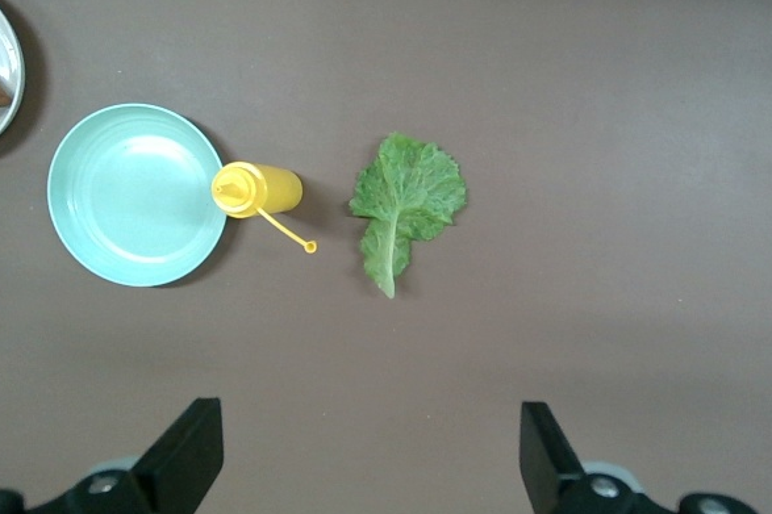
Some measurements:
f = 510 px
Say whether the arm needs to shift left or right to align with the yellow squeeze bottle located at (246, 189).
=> The yellow squeeze bottle located at (246, 189)? left.
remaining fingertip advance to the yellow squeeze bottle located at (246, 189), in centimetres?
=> 26.5 centimetres more.
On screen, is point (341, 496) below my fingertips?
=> Yes.
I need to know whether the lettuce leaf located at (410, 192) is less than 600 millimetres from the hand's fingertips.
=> yes
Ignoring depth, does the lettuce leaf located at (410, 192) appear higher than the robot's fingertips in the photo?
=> Yes.
